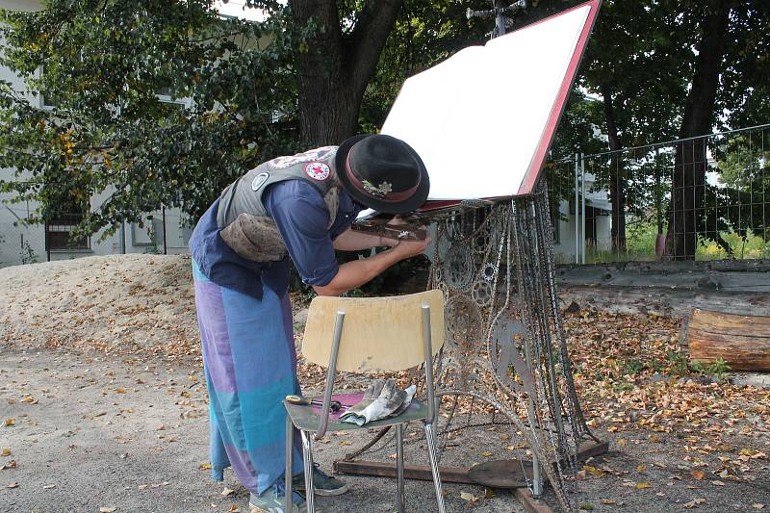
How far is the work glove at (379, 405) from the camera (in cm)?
243.2
